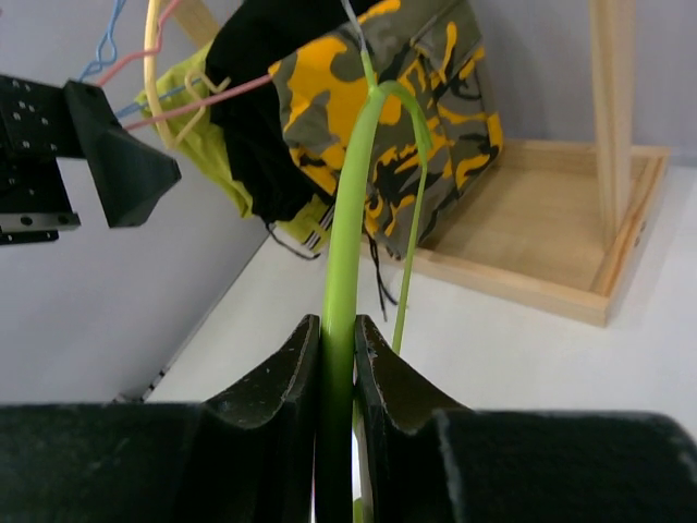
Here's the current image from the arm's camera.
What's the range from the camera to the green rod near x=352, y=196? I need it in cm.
15.0
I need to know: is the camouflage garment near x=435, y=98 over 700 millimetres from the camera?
No
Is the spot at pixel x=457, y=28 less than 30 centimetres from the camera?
No
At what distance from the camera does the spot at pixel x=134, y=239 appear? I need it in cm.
75.1
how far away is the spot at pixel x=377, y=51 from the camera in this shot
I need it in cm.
41.8
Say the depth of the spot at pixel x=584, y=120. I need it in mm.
621
